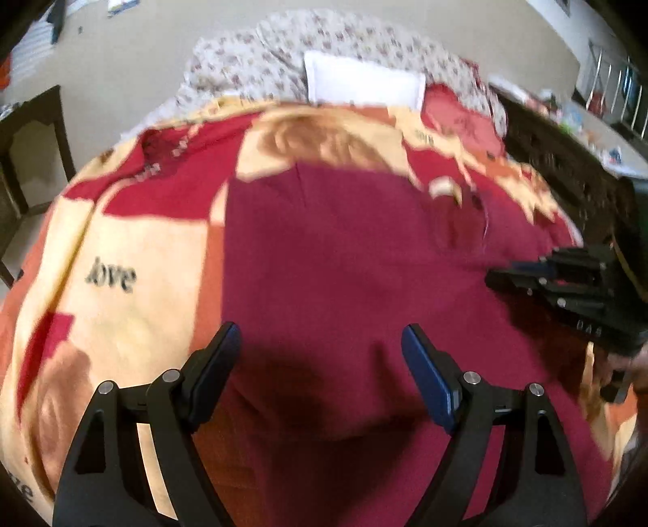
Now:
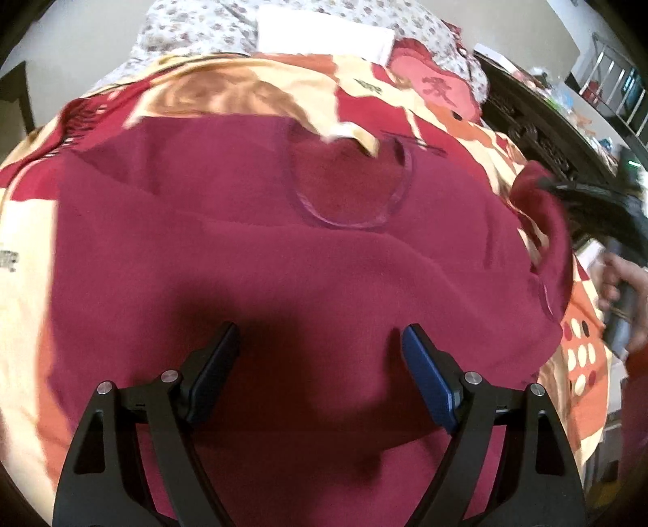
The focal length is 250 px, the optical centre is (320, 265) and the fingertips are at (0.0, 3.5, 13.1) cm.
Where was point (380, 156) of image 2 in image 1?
[463, 206]
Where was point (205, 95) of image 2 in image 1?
[311, 144]
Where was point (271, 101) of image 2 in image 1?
[364, 153]
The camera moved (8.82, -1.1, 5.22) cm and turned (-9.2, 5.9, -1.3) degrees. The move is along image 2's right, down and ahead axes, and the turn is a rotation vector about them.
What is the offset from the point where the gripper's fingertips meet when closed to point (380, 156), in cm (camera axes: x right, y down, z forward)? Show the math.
Same point in image 1: (463, 206)
Lens distortion: too large to triangulate
Depth by eye ≈ 18.4 cm
Right of the camera ≈ 4.8 cm
Down from the camera ≈ -8.8 cm
Offset = (right, down, depth) − fingertips = (4.8, -8.8, 18.4) − (0.0, 3.5, 13.1) = (4.8, -12.3, 5.3) cm
Between the fingers? no
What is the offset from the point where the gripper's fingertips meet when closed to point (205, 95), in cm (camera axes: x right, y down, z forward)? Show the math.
Same point in image 1: (311, 144)
Lens distortion: too large to triangulate
Depth by eye ≈ 20.0 cm
Right of the camera ≈ -12.3 cm
Down from the camera ≈ -18.0 cm
Offset = (right, down, depth) − fingertips = (-12.3, -18.0, 20.0) − (0.0, 3.5, 13.1) = (-12.3, -21.5, 6.9) cm
Between the fingers? no
